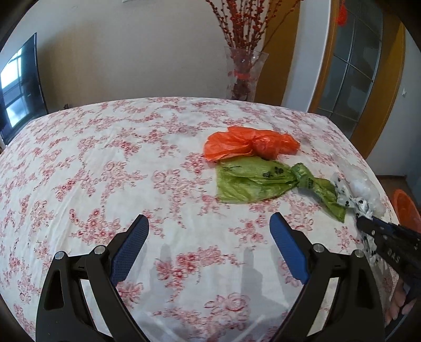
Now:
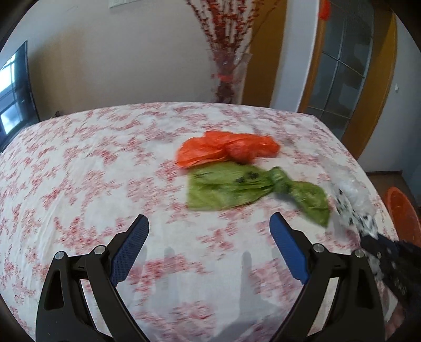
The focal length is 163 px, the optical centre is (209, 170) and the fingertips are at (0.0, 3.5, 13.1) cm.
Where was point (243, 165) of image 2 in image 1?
[268, 161]
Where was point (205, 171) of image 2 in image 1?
[233, 164]
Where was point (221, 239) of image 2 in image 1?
[253, 231]
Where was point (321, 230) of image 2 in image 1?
[339, 224]
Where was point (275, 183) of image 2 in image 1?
[298, 179]
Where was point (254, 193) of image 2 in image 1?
[279, 187]
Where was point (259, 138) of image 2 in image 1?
[280, 135]
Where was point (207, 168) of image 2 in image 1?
[234, 162]
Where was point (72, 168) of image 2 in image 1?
[89, 158]
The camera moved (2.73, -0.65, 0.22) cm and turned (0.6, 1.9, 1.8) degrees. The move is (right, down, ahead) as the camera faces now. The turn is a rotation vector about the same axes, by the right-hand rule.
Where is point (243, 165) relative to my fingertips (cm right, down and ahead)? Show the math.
Same point in image 1: (268, 161)
Lens distortion: too large to triangulate
Depth by eye: about 20.7 cm
Right of the camera = (x - centre x) * depth / focal length = (243 - 209) * 20.7 / 163 = 4.3 cm
Down from the camera = (y - centre y) * depth / focal length = (165 - 170) * 20.7 / 163 = -0.6 cm
From the fingertips = (right, down, depth) - fingertips = (4.3, -0.6, 20.7) - (0.0, 3.5, 13.1) = (4.3, -4.1, 7.6) cm
Between the fingers? no
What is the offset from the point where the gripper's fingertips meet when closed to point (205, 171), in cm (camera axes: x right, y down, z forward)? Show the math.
Same point in image 1: (233, 164)
Lens distortion: small
Without the rotation = (233, 164) rotated by (-0.6, -1.9, -1.8) degrees = (227, 165)
Shift in x = 227 - 205 = 22 px
Pixels from centre = 227 - 209 = 18 px
Depth = (focal length * move right - pixels from centre * move ahead) / shift = (163 * 2.73 - 18 * 0.22) / 22 = (444.99 - 3.96) / 22 = 441.03 / 22 = 20.0 cm
Right of the camera = (x - centre x) * depth / focal length = (205 - 209) * 20.0 / 163 = -0.5 cm
Down from the camera = (y - centre y) * depth / focal length = (171 - 170) * 20.0 / 163 = 0.1 cm
From the fingertips = (right, down, depth) - fingertips = (-0.5, 0.1, 20.0) - (0.0, 3.5, 13.1) = (-0.5, -3.4, 6.9) cm
Between the fingers? no
